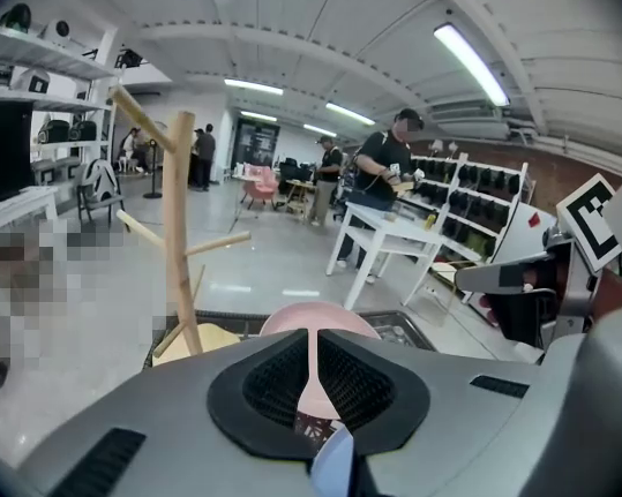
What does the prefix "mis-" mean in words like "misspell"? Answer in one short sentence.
The prefix "mis-" means wrongly or badly.

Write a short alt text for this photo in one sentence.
A wide-angle view over a gripper shows a bright workshop with people, tables and shelves.

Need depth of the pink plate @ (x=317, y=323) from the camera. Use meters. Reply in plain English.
Relative to the camera, the pink plate @ (x=317, y=323) sits at a depth of 0.39m.

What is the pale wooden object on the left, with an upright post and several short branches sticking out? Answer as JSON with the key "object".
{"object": "wooden rack with pegs"}

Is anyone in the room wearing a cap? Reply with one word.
Yes

